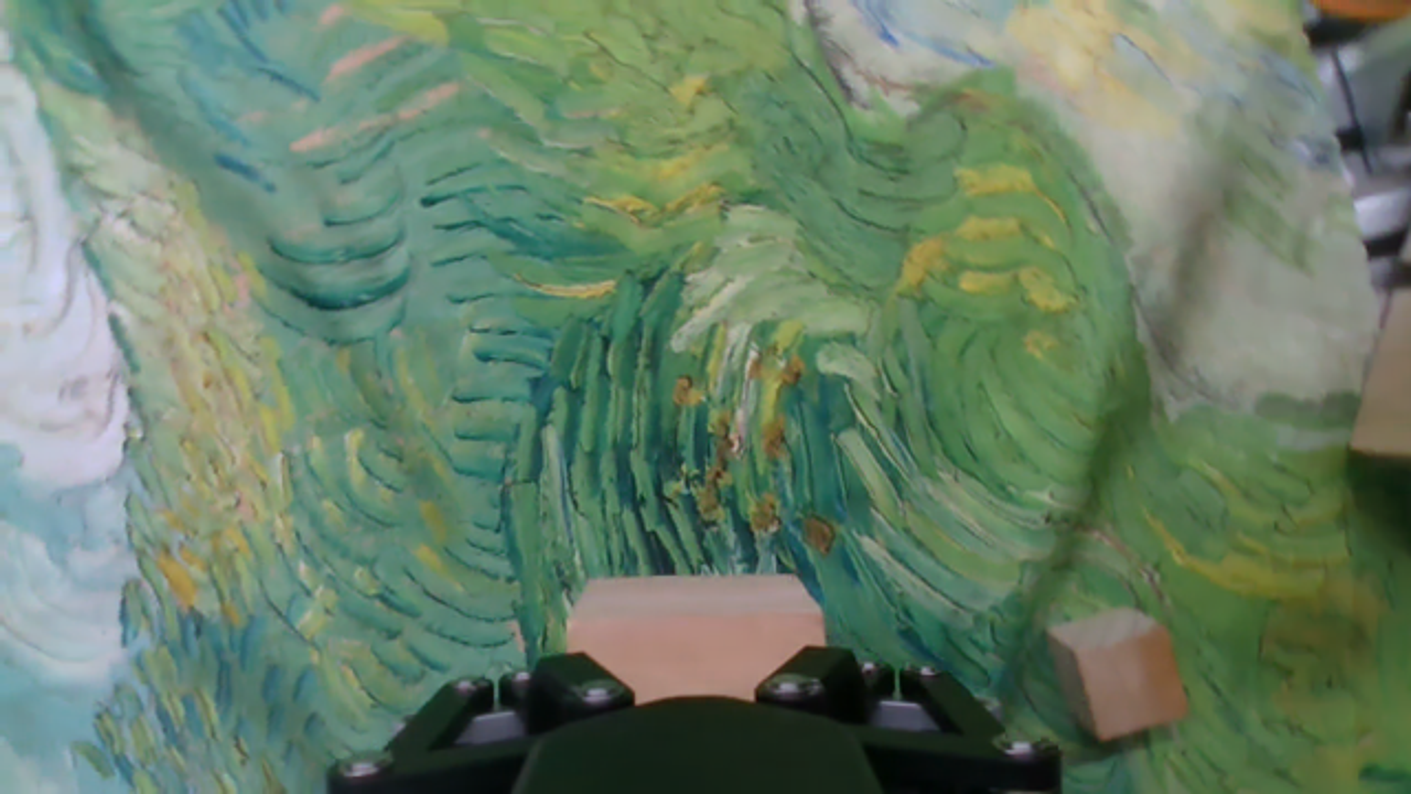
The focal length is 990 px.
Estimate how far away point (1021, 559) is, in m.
0.346
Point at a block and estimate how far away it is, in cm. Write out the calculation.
Position in the image: (1114, 658)
Edges: (1062, 689), (1174, 656)
Span in the image = sqrt((1174 - 1062)**2 + (689 - 656)**2) = 117 px
Actual span ~ 3.8 cm
Depth = focal length * actual span / span in the image = 990 * 3.8 / 117 = 32.2 cm
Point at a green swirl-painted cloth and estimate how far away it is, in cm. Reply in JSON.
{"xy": [525, 296], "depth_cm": 35.0}
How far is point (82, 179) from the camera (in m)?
0.347
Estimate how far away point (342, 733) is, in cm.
34.7
